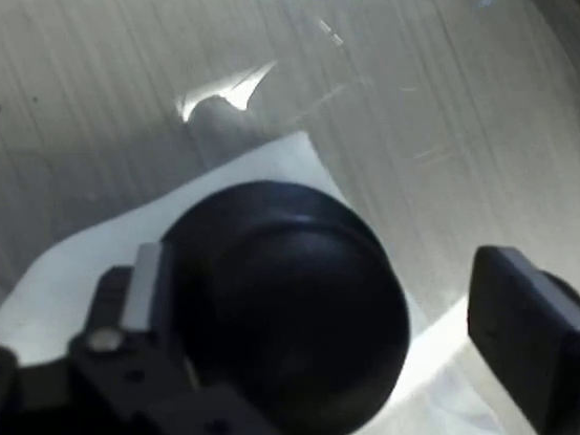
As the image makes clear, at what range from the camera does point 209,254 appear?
16.0 centimetres

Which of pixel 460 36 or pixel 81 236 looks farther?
pixel 460 36

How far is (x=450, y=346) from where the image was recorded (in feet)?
0.78

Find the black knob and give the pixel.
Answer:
(293, 305)

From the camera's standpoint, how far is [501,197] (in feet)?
0.78

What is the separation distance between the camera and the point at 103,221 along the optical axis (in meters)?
0.21

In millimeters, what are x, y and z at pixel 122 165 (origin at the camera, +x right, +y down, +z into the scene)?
(-47, -15, 209)

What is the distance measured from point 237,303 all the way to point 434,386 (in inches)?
4.04

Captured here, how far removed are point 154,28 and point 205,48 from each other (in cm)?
1.5

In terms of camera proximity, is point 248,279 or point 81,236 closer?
point 248,279

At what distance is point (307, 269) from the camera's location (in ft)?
0.51

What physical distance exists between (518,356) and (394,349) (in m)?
0.03

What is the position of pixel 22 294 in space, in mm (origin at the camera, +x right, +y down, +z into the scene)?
(-72, 21, 200)

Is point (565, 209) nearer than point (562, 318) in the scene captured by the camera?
No

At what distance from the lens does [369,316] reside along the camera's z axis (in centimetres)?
16.0

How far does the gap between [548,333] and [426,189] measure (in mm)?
100

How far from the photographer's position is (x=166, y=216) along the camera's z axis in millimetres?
206

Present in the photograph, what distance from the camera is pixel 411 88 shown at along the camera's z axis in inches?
8.99
